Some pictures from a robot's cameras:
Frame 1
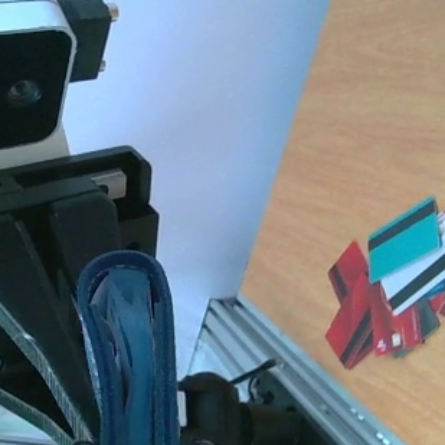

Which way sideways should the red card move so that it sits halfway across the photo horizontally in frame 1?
left
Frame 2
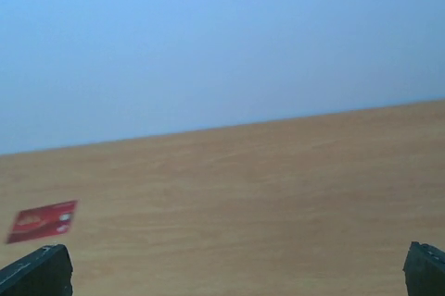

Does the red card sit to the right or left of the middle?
left
